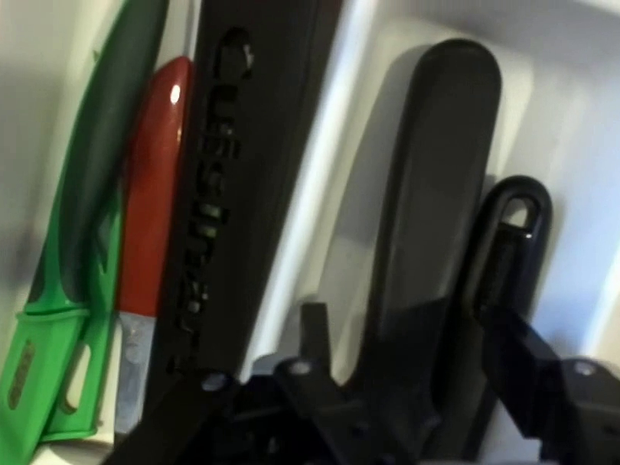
A scan reads the image's pixels row by row starting from the bottom. Which does it reach first, the shorter black handle at (507, 251) or the red handle at (153, 159)? Return JSON. -> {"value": "the shorter black handle"}
To move the view from the red handle at (153, 159) over to the shorter black handle at (507, 251), should the frame pan right or left? Return JSON. -> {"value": "right"}
Reading across the image the way English is read, which one comes earlier, the shorter black handle at (507, 251) or the red handle at (153, 159)? Return JSON. -> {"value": "the red handle"}
